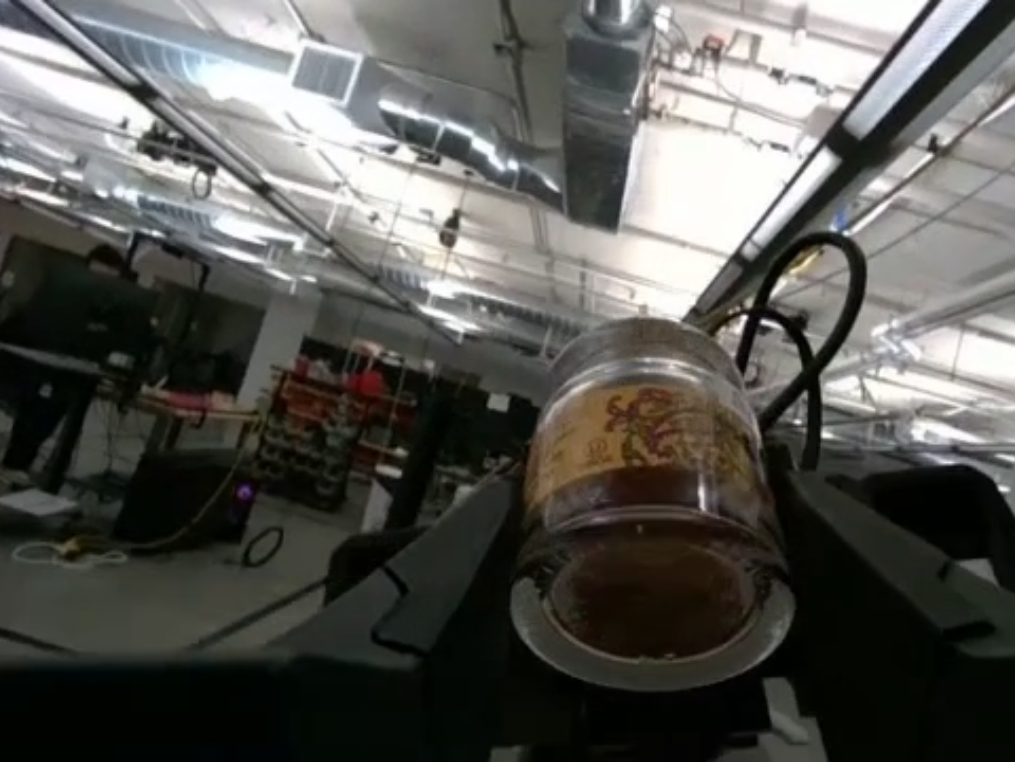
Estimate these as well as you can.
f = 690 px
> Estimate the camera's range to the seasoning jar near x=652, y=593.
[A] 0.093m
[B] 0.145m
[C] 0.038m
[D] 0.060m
[A]
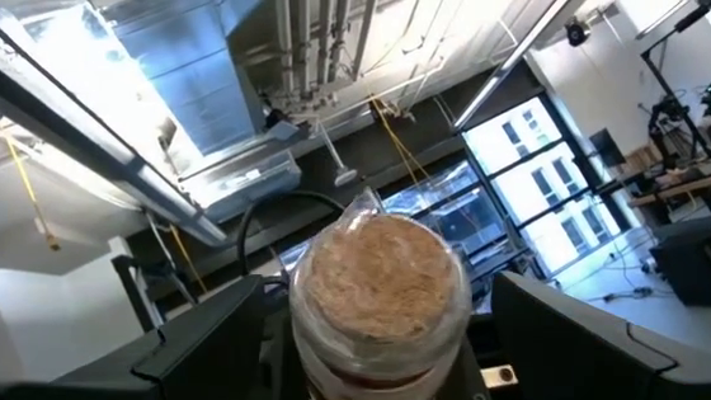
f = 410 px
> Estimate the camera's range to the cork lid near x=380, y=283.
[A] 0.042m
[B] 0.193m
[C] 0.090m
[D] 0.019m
[C]
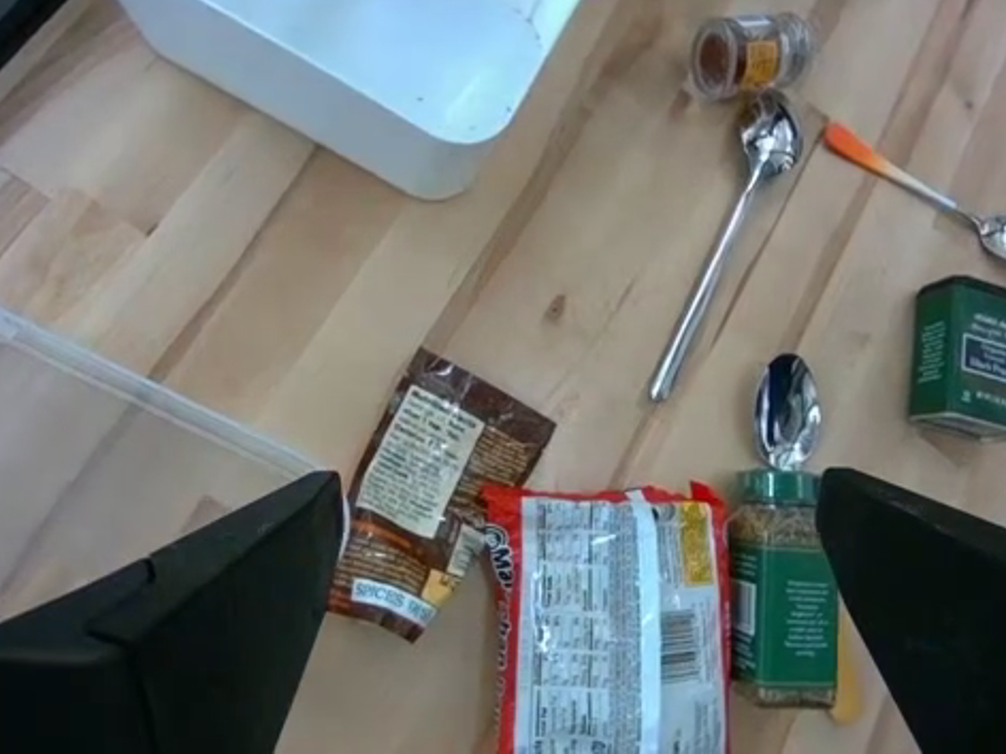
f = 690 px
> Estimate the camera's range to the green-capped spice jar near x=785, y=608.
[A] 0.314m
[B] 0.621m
[A]
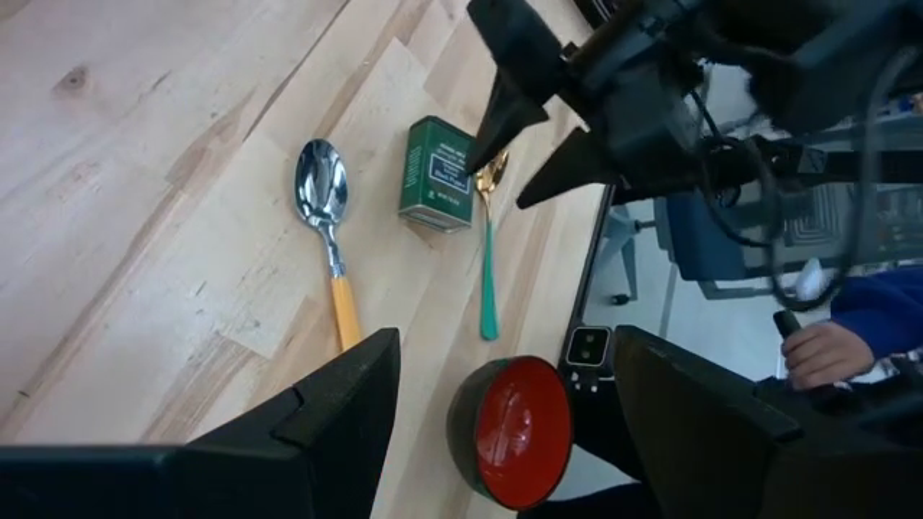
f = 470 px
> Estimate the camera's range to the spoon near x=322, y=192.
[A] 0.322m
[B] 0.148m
[A]
